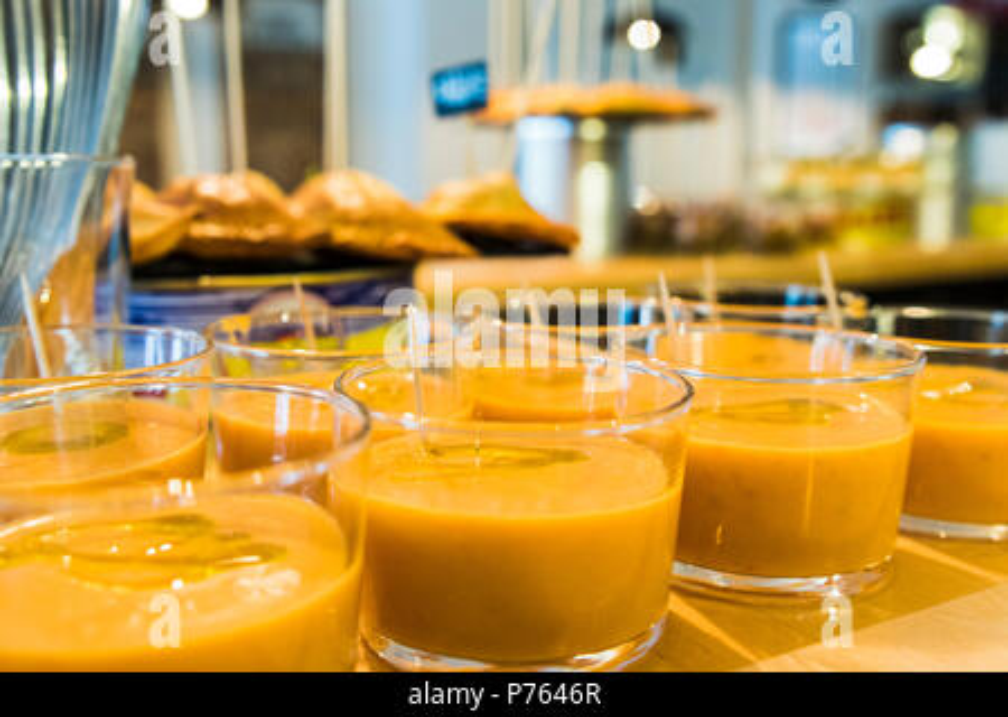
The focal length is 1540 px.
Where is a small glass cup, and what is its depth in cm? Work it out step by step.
Pixel: (523, 514)
Opposite edges: (366, 612), (688, 406)
Size in the image = sqrt((688 - 366)^2 + (612 - 406)^2) = 382 px
Physical size: about 8.9 cm
Distance = focal length * physical size / size in the image = 1540 * 8.9 / 382 = 35.9 cm
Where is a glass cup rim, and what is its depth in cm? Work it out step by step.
Pixel: (529, 429)
Opposite edges: (341, 393), (691, 402)
Size in the image = sqrt((691 - 341)^2 + (402 - 393)^2) = 350 px
Physical size: about 8.6 cm
Distance = focal length * physical size / size in the image = 1540 * 8.6 / 350 = 37.8 cm
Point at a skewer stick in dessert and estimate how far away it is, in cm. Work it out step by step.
Pixel: (34, 328)
Opposite edges: (21, 274), (45, 377)
Size in the image = sqrt((45 - 21)^2 + (377 - 274)^2) = 106 px
Physical size: about 2.9 cm
Distance = focal length * physical size / size in the image = 1540 * 2.9 / 106 = 42.1 cm
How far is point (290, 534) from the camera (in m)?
0.327
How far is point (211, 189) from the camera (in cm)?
60.6
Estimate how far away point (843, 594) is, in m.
0.414
